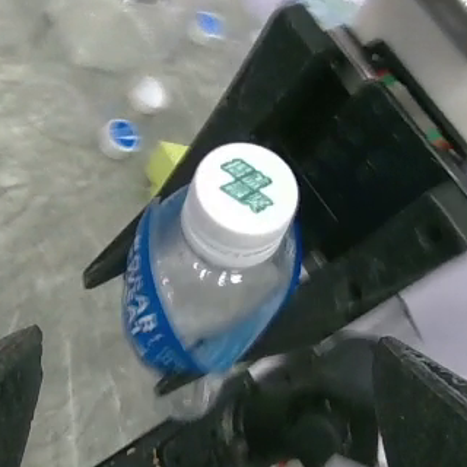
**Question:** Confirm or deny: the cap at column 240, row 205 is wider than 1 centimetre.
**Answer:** Yes.

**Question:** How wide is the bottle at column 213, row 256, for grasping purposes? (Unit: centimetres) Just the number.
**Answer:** 5.5

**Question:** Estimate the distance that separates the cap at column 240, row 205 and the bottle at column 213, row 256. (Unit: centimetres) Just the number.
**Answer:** 1.8

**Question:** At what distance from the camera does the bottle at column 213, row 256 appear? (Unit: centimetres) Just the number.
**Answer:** 16.0

